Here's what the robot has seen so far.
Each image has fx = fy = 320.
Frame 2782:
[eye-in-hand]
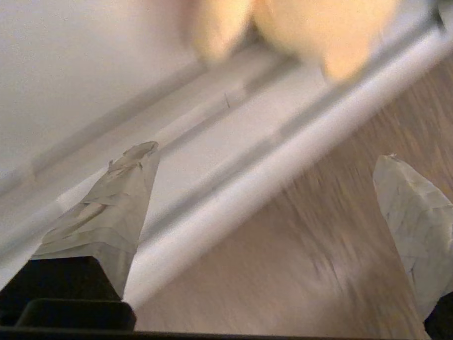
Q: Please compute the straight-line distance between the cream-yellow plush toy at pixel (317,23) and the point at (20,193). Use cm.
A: Close to 18.5 cm.
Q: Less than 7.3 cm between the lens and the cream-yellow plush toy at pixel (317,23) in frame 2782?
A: No.
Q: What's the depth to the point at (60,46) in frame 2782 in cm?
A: The depth is 17.9 cm.
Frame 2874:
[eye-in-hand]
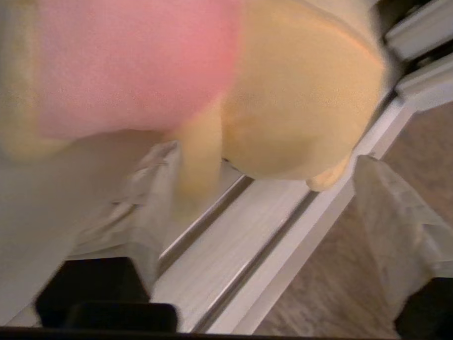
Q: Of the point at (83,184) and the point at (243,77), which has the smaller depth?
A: The point at (243,77).
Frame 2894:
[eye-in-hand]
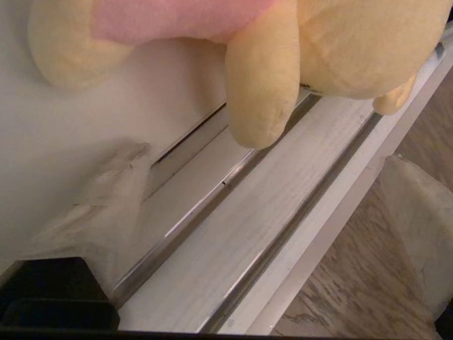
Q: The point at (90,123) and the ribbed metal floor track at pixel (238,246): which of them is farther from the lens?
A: The ribbed metal floor track at pixel (238,246), I'd say.
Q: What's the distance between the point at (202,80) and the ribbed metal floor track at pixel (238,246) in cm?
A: ~7.9 cm
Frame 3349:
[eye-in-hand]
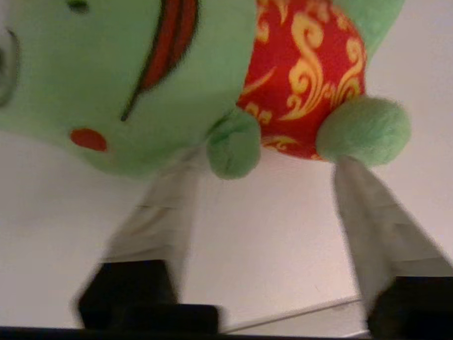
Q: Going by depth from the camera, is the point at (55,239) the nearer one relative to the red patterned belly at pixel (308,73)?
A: No.
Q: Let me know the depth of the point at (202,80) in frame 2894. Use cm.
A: I'd say 15.1 cm.
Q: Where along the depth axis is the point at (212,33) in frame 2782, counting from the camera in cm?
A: Looks like 17.1 cm.
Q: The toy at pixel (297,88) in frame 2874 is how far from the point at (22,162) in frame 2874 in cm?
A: They're about 12.6 cm apart.
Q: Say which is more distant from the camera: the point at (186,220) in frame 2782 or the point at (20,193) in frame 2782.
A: The point at (186,220) in frame 2782 is deeper.
